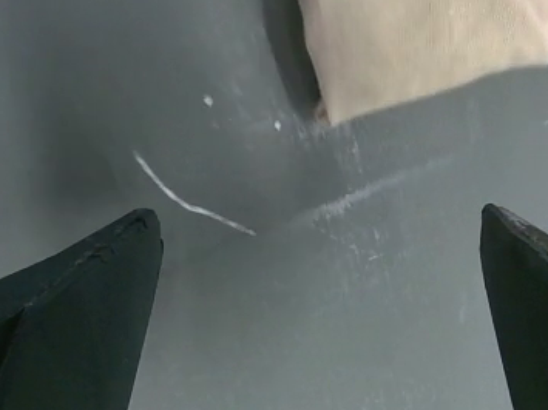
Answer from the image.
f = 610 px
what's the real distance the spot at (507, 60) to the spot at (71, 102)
I get 11.5cm.

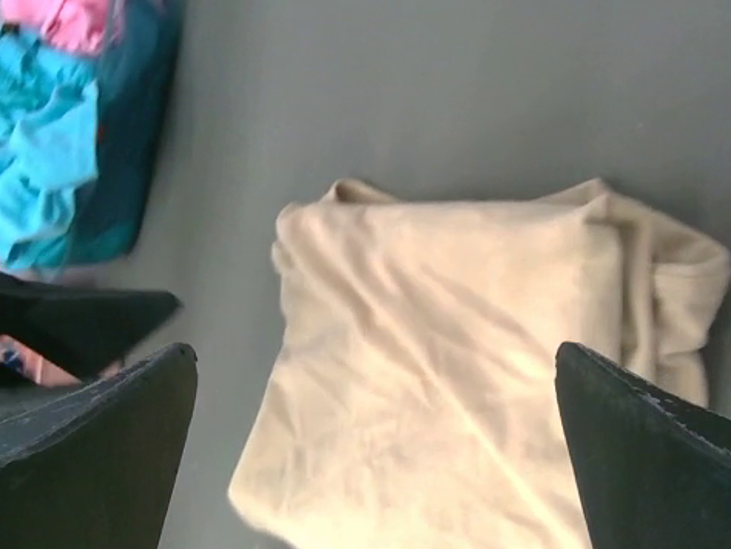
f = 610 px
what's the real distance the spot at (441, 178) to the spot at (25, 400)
I get 21.8cm.

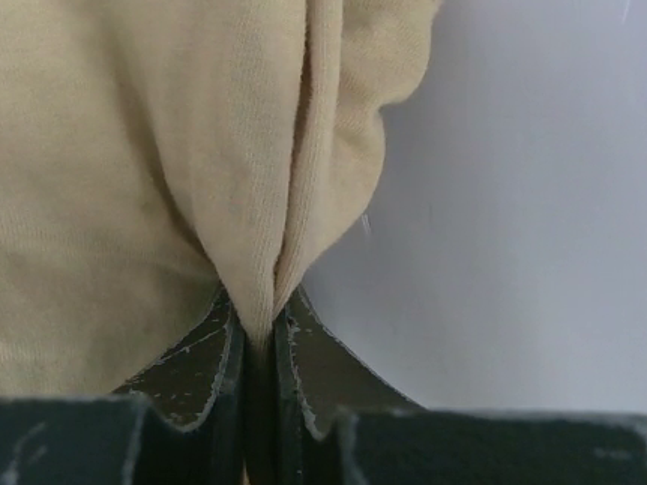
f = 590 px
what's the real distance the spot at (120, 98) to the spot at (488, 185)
I get 10.7cm.

